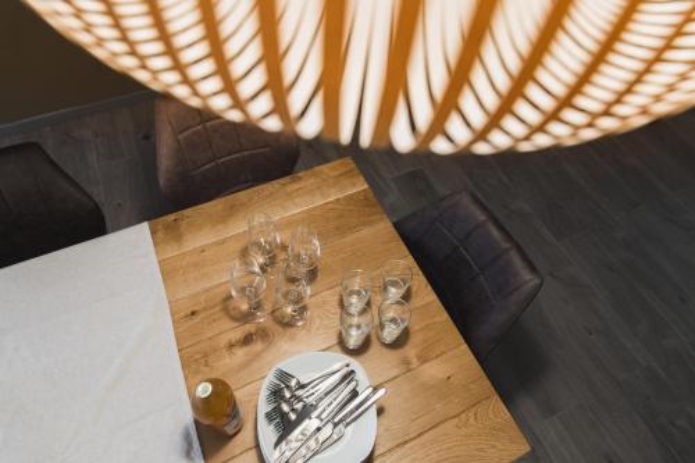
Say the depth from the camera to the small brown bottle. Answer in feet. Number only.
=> 4.5
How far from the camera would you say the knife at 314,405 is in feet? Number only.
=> 4.7
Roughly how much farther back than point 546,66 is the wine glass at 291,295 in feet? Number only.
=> 3.3
